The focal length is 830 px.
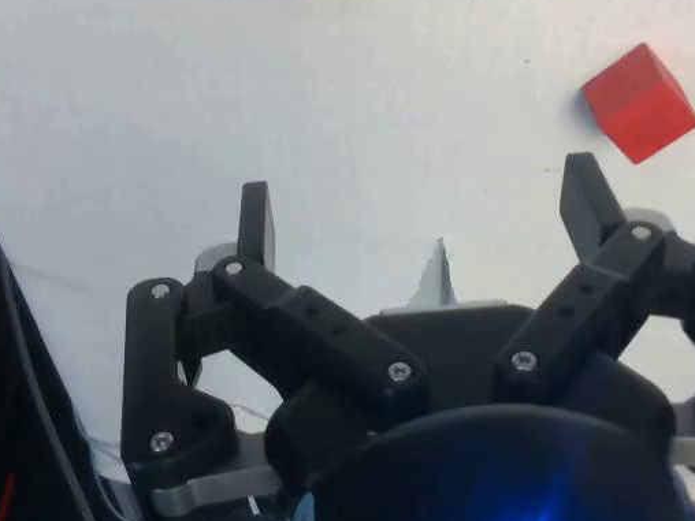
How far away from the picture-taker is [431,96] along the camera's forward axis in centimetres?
61.0

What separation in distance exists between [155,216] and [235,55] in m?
0.167

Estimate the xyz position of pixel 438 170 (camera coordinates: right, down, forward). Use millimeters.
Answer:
(71, -70, 655)

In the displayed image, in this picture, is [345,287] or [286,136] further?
[345,287]

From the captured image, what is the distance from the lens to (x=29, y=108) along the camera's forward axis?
611 mm

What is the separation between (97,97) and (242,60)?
0.365ft

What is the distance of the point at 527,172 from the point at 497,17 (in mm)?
135

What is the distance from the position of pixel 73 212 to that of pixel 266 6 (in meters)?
0.245

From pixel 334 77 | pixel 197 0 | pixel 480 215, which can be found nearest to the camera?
pixel 197 0

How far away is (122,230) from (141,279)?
0.057 m

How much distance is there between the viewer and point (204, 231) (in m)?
0.695

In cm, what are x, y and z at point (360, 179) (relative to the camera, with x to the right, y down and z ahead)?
(1.0, -6.4, 66.0)

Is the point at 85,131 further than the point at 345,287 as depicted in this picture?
No

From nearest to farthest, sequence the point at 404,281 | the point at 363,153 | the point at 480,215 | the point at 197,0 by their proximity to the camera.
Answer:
the point at 197,0 → the point at 363,153 → the point at 480,215 → the point at 404,281

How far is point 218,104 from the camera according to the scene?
2.005 ft

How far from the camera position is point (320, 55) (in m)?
0.585

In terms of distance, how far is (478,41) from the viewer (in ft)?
1.906

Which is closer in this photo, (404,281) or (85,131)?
(85,131)

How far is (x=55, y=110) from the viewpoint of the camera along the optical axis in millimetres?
612

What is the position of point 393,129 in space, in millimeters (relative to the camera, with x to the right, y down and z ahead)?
(34, -98, 628)

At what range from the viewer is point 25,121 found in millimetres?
618

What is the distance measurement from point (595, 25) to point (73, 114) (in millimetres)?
372

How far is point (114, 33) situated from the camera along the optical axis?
57.1 centimetres
